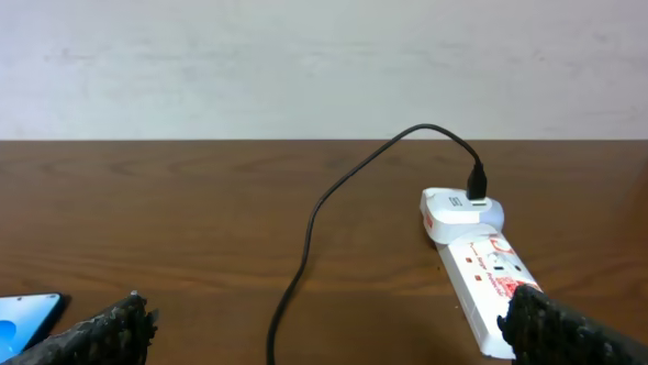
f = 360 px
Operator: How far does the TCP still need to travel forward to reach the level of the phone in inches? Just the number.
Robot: 5.6
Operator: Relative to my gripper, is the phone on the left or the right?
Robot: left
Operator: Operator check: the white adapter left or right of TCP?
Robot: right
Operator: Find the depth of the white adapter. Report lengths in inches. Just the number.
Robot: 12.0
